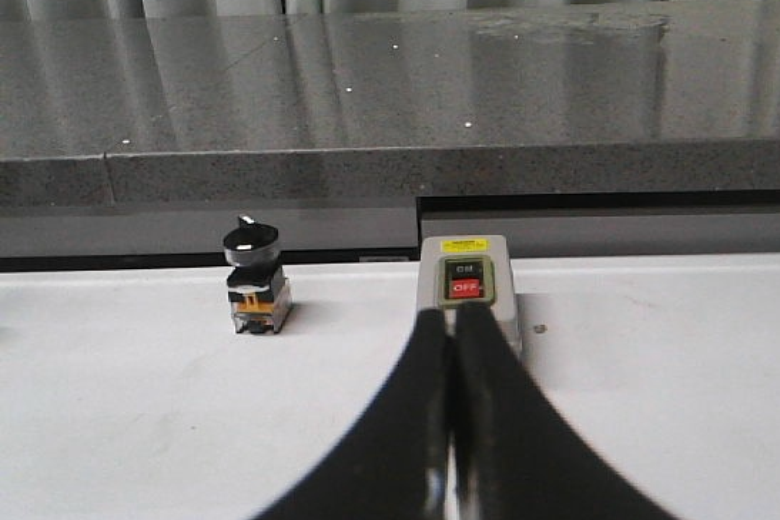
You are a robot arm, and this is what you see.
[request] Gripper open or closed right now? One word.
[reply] Closed
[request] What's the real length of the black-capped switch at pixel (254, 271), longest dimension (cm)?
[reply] Estimated 7.5 cm.
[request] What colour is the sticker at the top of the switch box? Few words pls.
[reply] Yellow
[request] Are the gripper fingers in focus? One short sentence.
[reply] No, the fingers are blurry in the foreground.
